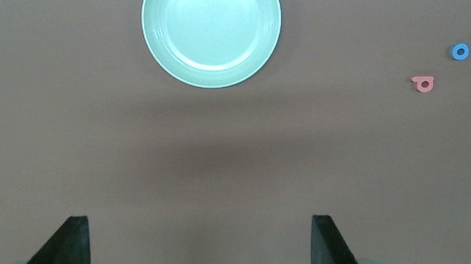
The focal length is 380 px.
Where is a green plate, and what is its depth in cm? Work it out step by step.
Location: (210, 8)
Edge pixels: (142, 17), (280, 17)
Size in the image = 280 - 142 = 138 px
True size ≈ 19.5 cm
Distance = focal length × true size / size in the image = 380 × 19.5 / 138 = 53.7 cm
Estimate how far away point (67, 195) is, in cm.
61.4
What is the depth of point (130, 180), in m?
0.608
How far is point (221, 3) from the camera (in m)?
0.550
